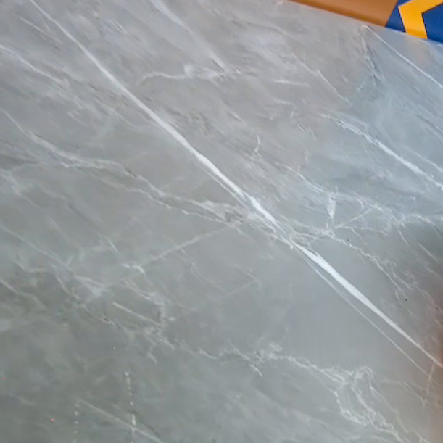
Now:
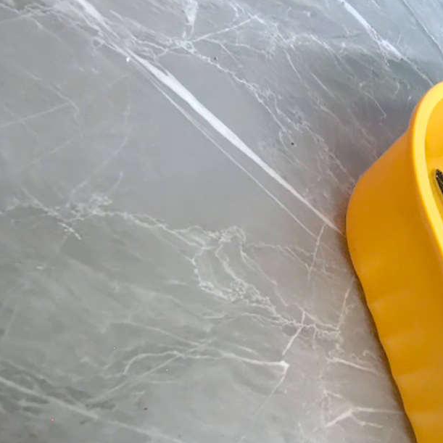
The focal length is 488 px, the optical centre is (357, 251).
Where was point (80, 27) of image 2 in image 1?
[263, 229]
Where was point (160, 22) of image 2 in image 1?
[311, 219]
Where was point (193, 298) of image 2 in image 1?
[336, 422]
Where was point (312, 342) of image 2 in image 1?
out of view
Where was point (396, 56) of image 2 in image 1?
out of view
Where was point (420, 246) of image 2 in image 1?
out of view
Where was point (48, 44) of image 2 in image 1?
[244, 242]
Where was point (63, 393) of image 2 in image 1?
out of view
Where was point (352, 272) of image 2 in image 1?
out of view
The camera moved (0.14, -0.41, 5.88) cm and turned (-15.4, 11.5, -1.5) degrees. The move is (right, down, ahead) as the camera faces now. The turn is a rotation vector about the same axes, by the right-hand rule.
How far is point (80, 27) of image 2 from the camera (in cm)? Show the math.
In image 1: (263, 229)
Lens distortion: small, but non-square pixels can throw off triangulation
Estimated depth: about 18.6 cm
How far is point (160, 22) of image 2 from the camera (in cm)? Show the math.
In image 1: (311, 219)
Lens distortion: small, but non-square pixels can throw off triangulation
Estimated depth: about 20.7 cm
